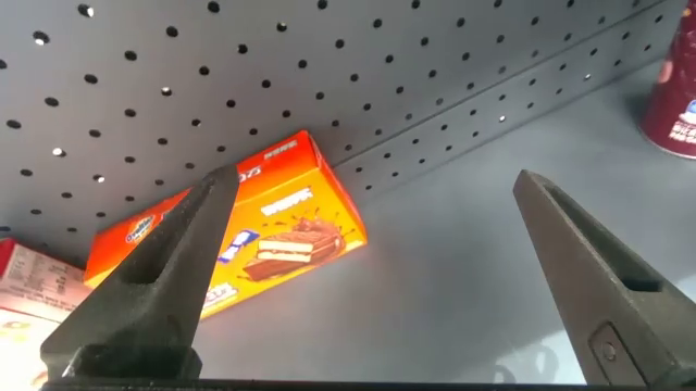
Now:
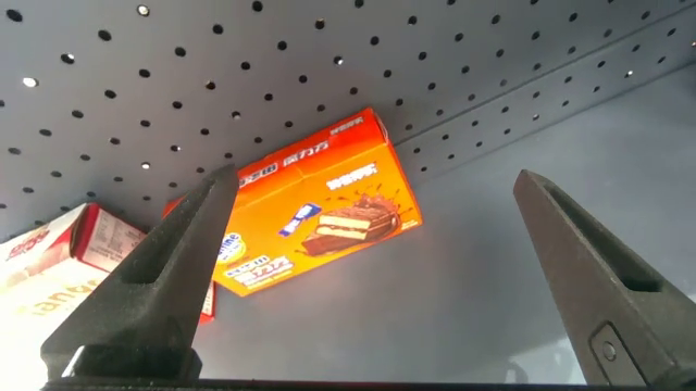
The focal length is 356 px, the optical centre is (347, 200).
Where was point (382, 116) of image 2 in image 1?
[317, 139]
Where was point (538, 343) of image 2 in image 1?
[478, 363]
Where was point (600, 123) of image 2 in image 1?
[536, 138]
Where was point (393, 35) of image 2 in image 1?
[321, 58]
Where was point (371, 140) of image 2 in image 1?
[305, 164]
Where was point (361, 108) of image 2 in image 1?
[295, 131]
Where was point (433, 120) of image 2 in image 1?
[372, 139]
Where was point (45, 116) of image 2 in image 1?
out of view
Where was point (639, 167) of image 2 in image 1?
[572, 181]
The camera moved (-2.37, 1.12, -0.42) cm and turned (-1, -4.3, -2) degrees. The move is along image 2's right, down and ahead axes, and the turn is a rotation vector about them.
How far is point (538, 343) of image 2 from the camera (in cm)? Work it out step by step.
In image 1: (478, 363)
Lens distortion: small
Without the rotation = (478, 363) rotated by (1, 4.3, 2) degrees = (502, 365)
Parallax in x = 502 - 538 = -36 px
Pixels from centre = 502 - 347 = 155 px
Depth = (focal length * move right - pixels from centre * move ahead) / parallax = (356 * (-2.37) - 155 * (-0.42)) / (-36) = (-843.72 - (-65.1)) / (-36) = -778.62 / (-36) = 21.6 cm
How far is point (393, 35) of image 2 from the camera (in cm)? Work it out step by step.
In image 1: (321, 58)
Lens distortion: small
Without the rotation = (321, 58) rotated by (1, 4.3, 2) degrees = (353, 51)
Parallax in x = 353 - 393 = -40 px
Pixels from centre = 353 - 347 = 6 px
Depth = (focal length * move right - pixels from centre * move ahead) / parallax = (356 * (-2.37) - 6 * (-0.42)) / (-40) = (-843.72 - (-2.52)) / (-40) = -841.2 / (-40) = 21.0 cm
